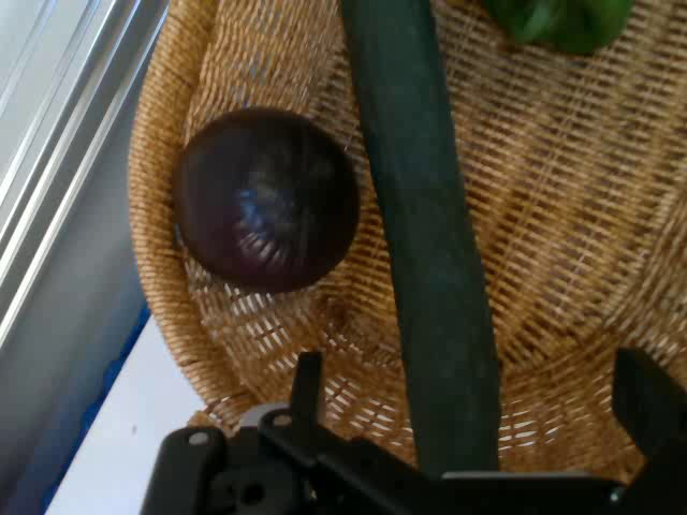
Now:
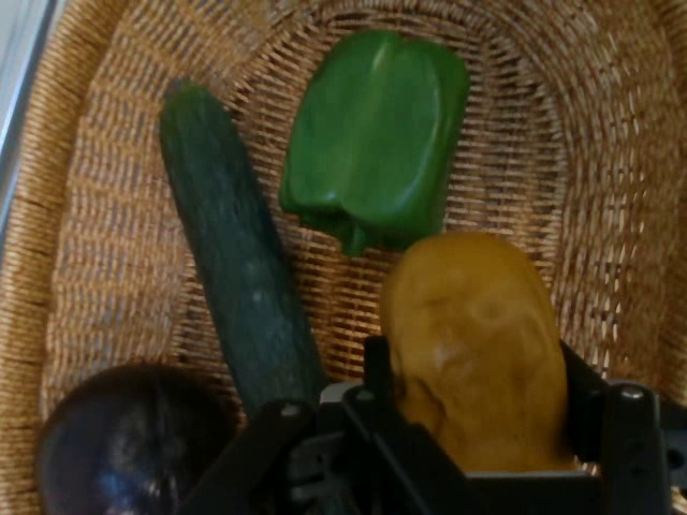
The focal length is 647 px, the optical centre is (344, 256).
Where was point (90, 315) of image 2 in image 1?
[240, 62]
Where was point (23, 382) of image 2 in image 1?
[175, 98]
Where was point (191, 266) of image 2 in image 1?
[341, 39]
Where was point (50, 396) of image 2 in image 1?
[193, 125]
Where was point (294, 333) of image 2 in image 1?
[444, 108]
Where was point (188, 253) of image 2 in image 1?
[340, 25]
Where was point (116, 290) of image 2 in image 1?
[266, 46]
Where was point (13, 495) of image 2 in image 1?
[150, 199]
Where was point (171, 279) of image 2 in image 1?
[318, 49]
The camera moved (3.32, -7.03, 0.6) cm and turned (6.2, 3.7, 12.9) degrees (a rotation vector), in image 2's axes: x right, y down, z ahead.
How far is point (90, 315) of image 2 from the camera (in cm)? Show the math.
In image 1: (240, 62)
Lens distortion: small
Without the rotation = (240, 62) rotated by (-6.2, -3.7, -12.9) degrees = (167, 166)
Parallax in y = 166 - 315 = -149 px
Pixels from centre = 166 - 256 = -90 px
Depth = (focal length × move down - pixels from centre × move ahead) / parallax = (647 × (-7.03) - (-90) × 0.6) / (-149) = (-4548.41 - (-54)) / (-149) = -4494.41 / (-149) = 30.2 cm
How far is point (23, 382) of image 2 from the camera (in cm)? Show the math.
In image 1: (175, 98)
Lens distortion: small
Without the rotation = (175, 98) rotated by (-6.2, -3.7, -12.9) degrees = (110, 214)
Parallax in y = 214 - 382 = -168 px
Pixels from centre = 214 - 256 = -42 px
Depth = (focal length × move down - pixels from centre × move ahead) / parallax = (647 × (-7.03) - (-42) × 0.6) / (-168) = (-4548.41 - (-25.2)) / (-168) = -4523.21 / (-168) = 26.9 cm
